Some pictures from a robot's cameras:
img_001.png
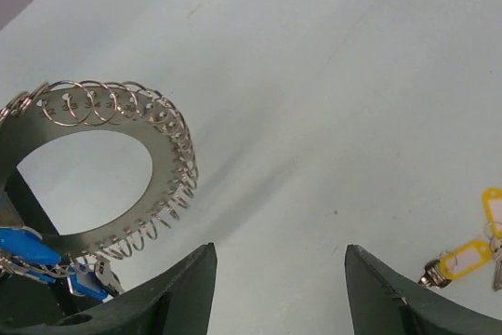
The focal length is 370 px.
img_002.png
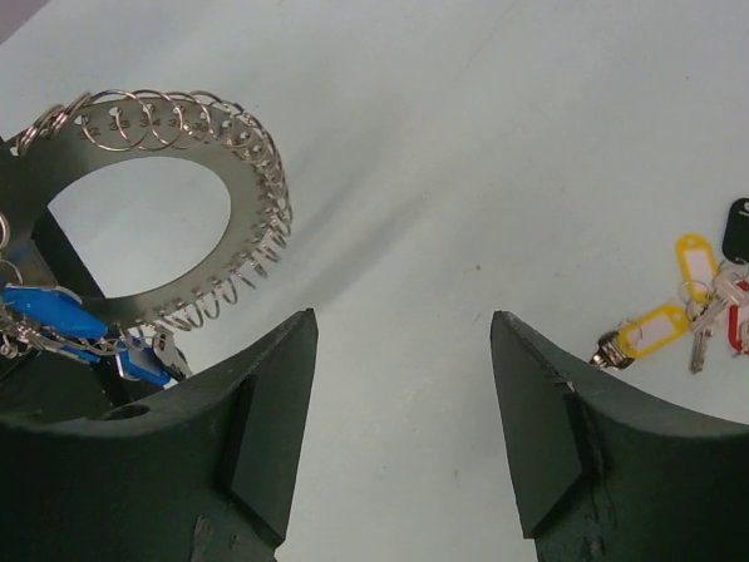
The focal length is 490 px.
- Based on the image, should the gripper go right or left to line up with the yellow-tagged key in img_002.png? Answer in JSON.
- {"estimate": "right"}
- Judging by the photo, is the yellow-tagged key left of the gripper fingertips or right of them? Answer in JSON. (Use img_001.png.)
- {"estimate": "right"}
